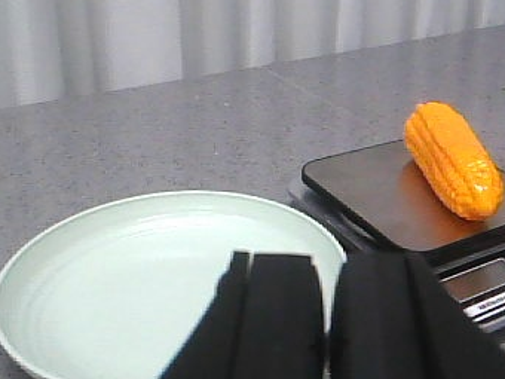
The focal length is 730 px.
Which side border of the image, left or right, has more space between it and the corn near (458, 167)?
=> left
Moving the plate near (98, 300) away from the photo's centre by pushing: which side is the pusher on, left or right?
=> right
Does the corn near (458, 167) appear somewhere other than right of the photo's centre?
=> no
